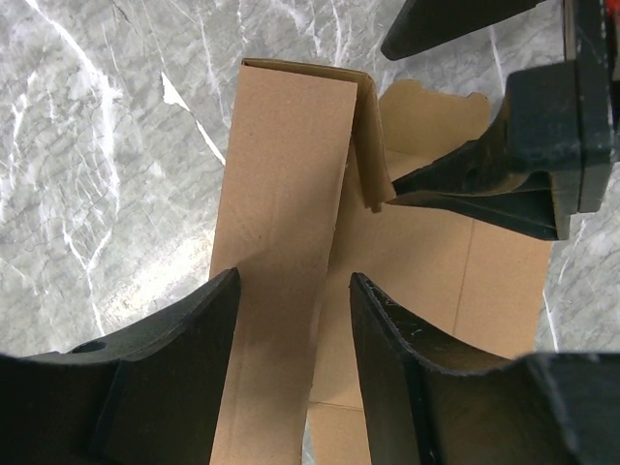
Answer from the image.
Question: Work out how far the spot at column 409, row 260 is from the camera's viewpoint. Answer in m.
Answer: ~0.248 metres.

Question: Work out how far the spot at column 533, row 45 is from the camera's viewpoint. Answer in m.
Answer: ~0.250 metres.

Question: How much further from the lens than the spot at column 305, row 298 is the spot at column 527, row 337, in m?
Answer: ~0.096 metres.

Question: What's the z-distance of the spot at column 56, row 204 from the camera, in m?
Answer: ~0.235 metres.

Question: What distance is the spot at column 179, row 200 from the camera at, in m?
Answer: ~0.240 metres.

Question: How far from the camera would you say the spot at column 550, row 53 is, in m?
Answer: ~0.250 metres.

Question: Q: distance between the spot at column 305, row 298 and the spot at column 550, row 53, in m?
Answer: ~0.240 metres.

